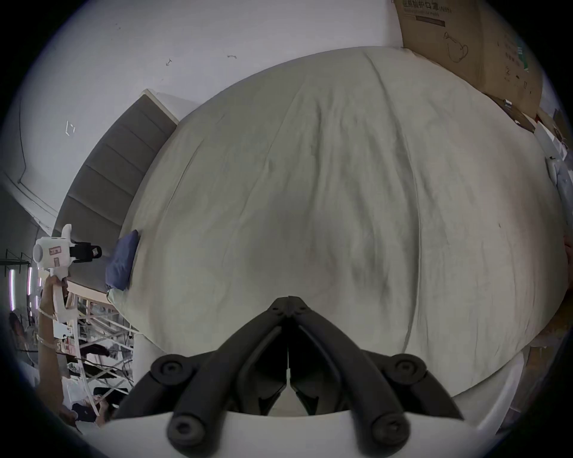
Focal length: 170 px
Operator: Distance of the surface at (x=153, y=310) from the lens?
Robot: 9.5 inches
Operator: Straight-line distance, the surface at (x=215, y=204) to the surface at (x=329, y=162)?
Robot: 7.6 inches
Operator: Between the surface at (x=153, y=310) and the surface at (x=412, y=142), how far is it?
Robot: 20.7 inches
